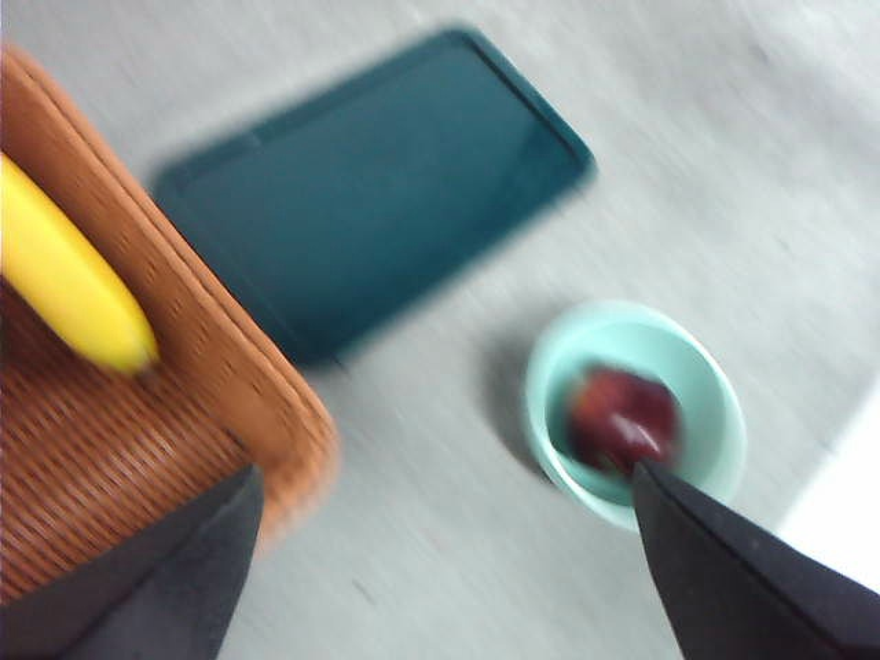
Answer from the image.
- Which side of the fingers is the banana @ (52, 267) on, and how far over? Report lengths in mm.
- 185 mm left
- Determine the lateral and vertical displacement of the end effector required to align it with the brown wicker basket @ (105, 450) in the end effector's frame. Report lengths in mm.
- 170 mm left / 91 mm down
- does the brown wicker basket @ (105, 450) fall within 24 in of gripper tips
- Yep
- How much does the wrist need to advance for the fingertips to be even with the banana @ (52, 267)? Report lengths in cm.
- Roughly 17.8 cm
